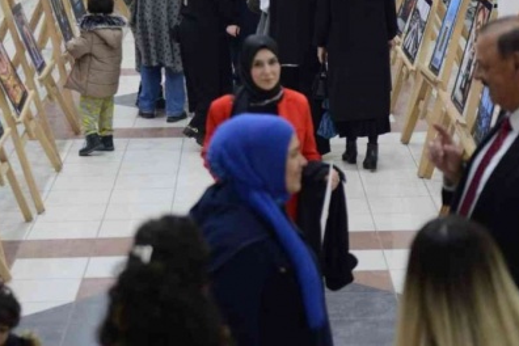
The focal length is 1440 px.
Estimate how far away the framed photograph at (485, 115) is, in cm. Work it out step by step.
Edge pixels: (488, 89), (475, 142)
Actual size: about 32.1 cm
Size in the image = sqrt((488 - 475)^2 + (142 - 89)^2) = 55 px
Depth = focal length * actual size / size in the image = 1440 * 32.1 / 55 = 840.4 cm
